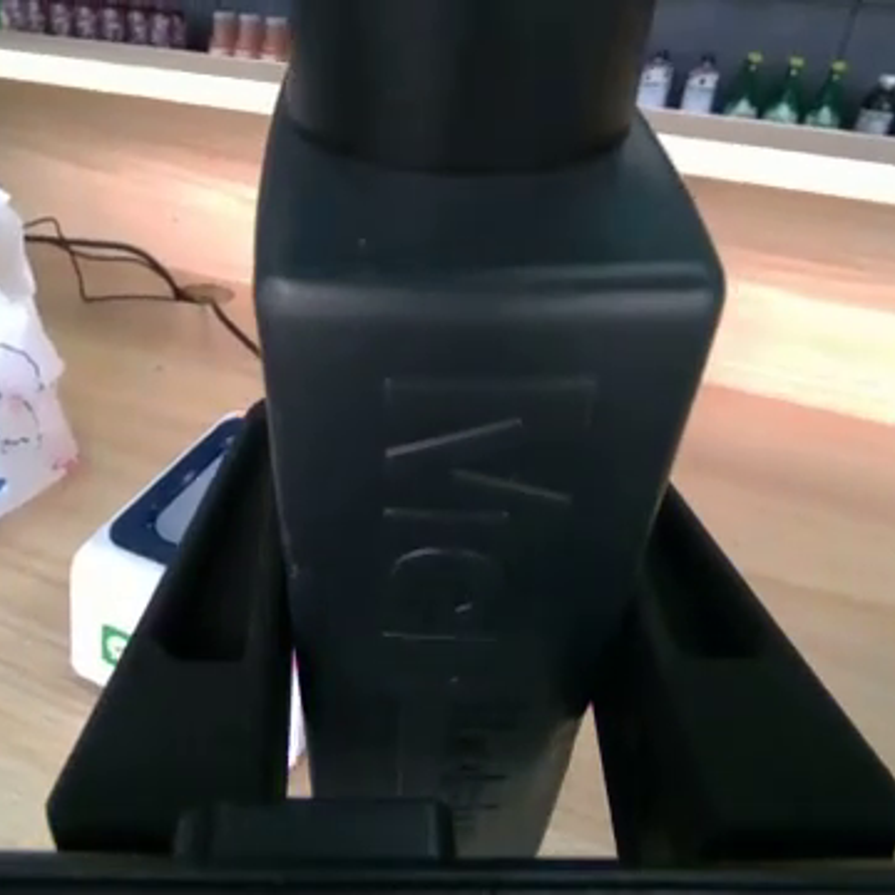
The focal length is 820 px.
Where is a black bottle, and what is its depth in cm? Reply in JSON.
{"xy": [488, 307], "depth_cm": 5.5}
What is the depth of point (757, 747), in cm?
7.0
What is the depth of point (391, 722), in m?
0.092
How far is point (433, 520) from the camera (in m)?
0.070
